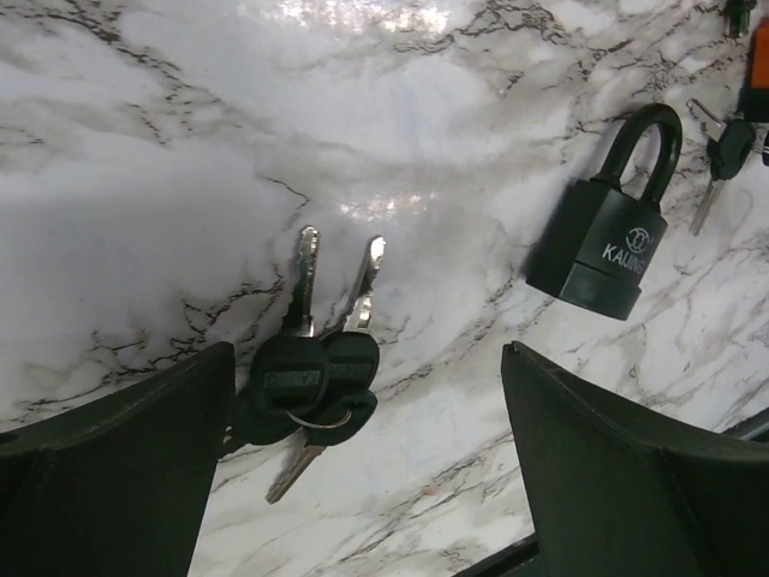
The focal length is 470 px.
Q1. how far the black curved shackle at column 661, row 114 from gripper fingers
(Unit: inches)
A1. approx. 6 in

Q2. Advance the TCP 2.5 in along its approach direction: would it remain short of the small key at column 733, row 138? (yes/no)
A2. yes

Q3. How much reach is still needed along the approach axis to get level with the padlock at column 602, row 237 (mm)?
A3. approx. 54 mm

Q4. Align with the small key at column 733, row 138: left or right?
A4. right

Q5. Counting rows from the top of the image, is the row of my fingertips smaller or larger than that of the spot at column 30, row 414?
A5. smaller

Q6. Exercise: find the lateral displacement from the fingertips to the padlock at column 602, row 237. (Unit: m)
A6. right: 0.09 m

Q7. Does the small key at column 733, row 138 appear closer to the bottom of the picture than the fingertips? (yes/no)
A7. no

